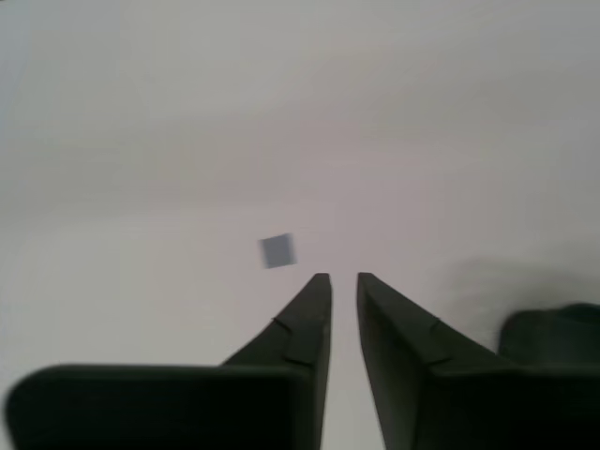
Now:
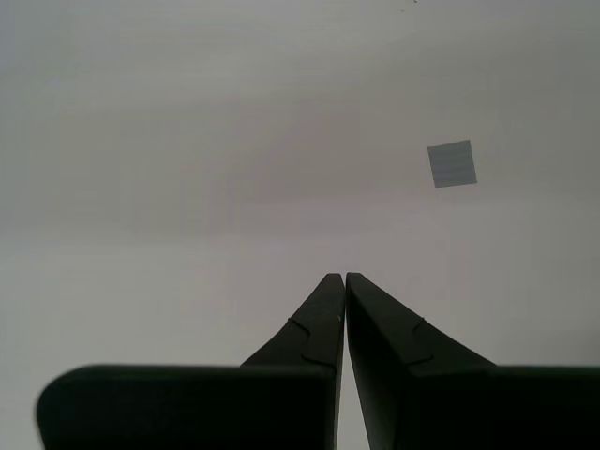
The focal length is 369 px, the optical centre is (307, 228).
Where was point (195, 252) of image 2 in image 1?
[101, 324]
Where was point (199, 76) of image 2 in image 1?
[104, 195]
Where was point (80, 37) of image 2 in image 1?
[18, 170]
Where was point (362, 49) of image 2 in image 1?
[219, 171]
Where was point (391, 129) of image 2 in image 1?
[240, 228]
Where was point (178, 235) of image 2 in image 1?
[89, 312]
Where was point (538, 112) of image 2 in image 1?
[343, 210]
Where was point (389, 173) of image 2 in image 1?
[239, 260]
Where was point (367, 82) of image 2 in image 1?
[223, 194]
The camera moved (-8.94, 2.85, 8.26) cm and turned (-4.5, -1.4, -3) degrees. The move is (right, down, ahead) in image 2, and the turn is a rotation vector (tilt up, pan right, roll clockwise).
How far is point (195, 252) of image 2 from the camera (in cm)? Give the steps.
Match in image 1: (101, 324)
Lens distortion: small
With the camera's turn undone = (101, 324) rotated by (4.5, 1.4, 3) degrees = (112, 282)
Parallax in x = 112 - 195 = -83 px
Pixels from centre = 112 - 307 = -195 px
Depth = (focal length * move right - pixels from centre * move ahead) / parallax = (369 * (-8.94) - (-195) * 8.26) / (-83) = (-3298.86 - (-1610.7)) / (-83) = -1688.16 / (-83) = 20.3 cm
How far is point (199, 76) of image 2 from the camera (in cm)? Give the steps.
Match in image 1: (104, 195)
Lens distortion: small
With the camera's turn undone = (104, 195) rotated by (4.5, 1.4, 3) degrees = (116, 156)
Parallax in x = 116 - 199 = -83 px
Pixels from centre = 116 - 307 = -191 px
Depth = (focal length * move right - pixels from centre * move ahead) / parallax = (369 * (-8.94) - (-191) * 8.26) / (-83) = (-3298.86 - (-1577.66)) / (-83) = -1721.2 / (-83) = 20.7 cm
